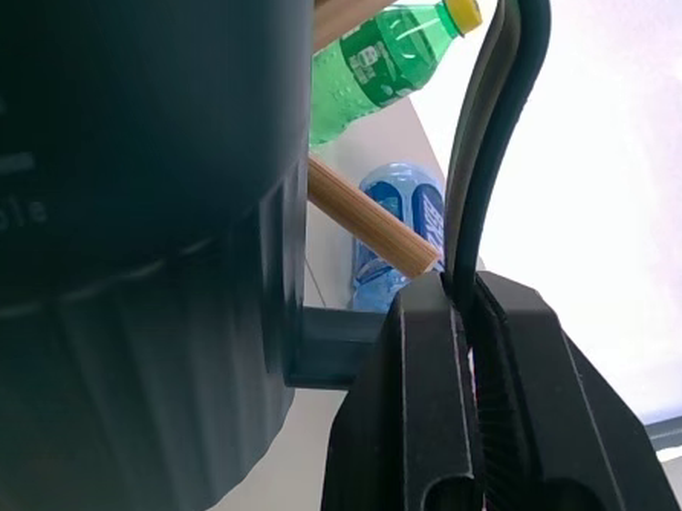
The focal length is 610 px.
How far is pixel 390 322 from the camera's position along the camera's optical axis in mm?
78

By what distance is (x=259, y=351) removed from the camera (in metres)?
0.09

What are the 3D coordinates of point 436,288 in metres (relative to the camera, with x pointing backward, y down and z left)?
(-0.083, 0.005, -0.013)

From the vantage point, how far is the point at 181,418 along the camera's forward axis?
3.34 inches

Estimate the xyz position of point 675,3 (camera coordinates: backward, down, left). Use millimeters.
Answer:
(-601, -260, -345)

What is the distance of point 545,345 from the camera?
0.07 meters

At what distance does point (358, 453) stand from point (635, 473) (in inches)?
1.10

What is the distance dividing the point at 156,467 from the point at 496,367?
0.05 metres

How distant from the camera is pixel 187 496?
0.10 meters

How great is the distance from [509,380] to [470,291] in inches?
0.76

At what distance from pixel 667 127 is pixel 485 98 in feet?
2.25

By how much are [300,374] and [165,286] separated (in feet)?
0.13

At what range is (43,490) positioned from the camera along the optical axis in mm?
86

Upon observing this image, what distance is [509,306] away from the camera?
0.251 ft

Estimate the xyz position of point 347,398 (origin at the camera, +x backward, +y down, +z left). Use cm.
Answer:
(-7.1, 1.7, -0.1)

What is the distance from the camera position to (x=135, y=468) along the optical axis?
8.8cm

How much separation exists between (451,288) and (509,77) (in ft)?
0.10

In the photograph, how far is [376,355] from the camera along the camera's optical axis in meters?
0.07
